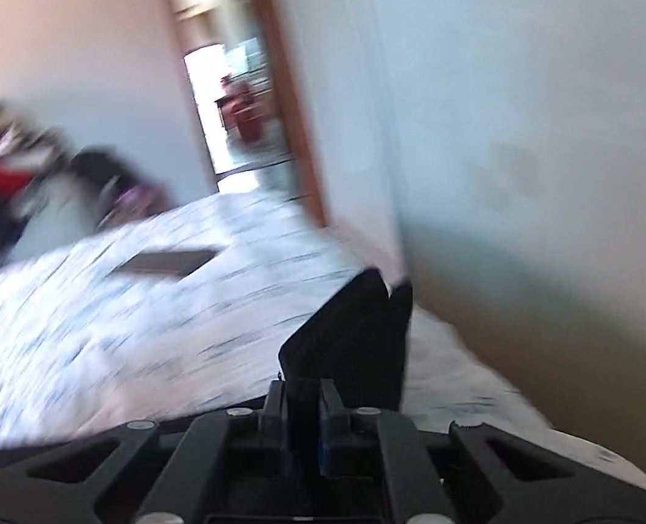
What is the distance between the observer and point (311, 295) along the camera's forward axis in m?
0.400

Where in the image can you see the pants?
(349, 333)

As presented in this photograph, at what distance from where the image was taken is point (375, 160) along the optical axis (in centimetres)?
113.1

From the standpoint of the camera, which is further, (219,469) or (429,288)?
(429,288)

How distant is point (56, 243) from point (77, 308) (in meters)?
1.729

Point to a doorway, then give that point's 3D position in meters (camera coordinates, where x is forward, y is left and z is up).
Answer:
(232, 75), at (4.318, 0.893, 1.900)

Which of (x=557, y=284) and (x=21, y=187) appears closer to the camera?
(x=557, y=284)

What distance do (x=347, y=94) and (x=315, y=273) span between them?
0.873 m

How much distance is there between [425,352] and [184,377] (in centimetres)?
17.6

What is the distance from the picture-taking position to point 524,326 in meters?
0.678

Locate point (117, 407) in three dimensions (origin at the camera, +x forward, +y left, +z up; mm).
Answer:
(303, 152, -107)

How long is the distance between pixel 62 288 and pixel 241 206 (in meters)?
0.311

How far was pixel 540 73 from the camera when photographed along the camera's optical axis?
48.3 centimetres

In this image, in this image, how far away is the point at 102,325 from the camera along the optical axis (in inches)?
17.48

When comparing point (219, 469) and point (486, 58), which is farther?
point (486, 58)

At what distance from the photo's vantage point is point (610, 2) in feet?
1.109

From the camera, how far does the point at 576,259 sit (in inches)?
20.37

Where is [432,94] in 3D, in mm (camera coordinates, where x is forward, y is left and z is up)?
(754, -194, 296)

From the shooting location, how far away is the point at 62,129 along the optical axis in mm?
2272
